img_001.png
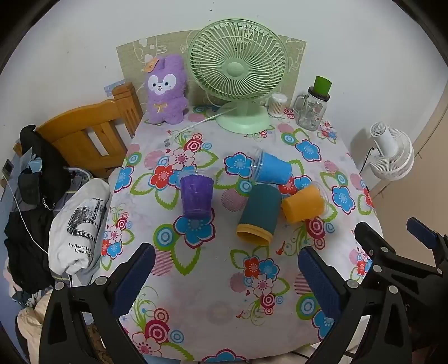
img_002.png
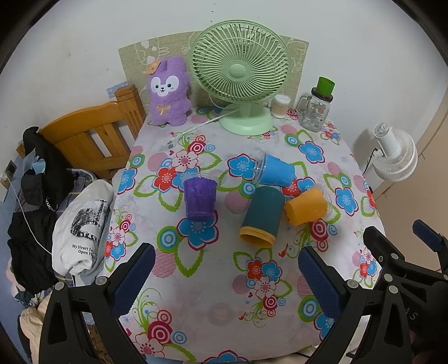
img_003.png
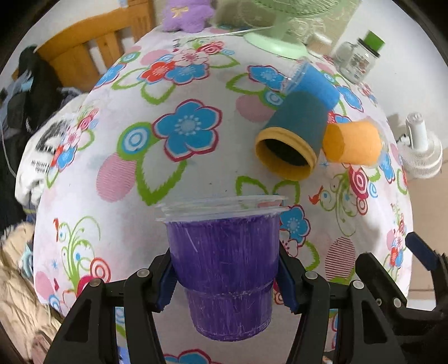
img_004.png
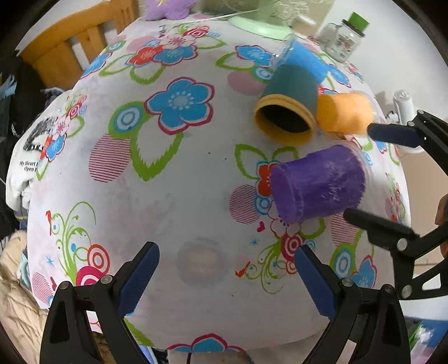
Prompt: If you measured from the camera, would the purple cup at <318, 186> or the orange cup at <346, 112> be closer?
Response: The purple cup.

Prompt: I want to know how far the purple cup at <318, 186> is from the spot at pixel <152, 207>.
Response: About 14.3 centimetres.

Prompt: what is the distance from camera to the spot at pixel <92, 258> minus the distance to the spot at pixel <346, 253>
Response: About -4.2 centimetres.

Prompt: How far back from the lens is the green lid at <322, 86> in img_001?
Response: About 36.6 centimetres.

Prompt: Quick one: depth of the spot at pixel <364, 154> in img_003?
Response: About 16.6 centimetres.

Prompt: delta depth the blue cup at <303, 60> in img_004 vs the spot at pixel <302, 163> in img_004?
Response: About 4.4 centimetres.

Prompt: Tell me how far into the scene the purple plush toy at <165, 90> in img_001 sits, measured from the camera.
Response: About 40.8 centimetres.

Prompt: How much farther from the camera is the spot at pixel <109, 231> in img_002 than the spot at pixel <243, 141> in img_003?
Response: 13.2 centimetres.

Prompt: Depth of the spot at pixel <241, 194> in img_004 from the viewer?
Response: About 16.5 centimetres.

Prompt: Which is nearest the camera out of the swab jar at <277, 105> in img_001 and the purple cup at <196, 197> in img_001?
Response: The purple cup.

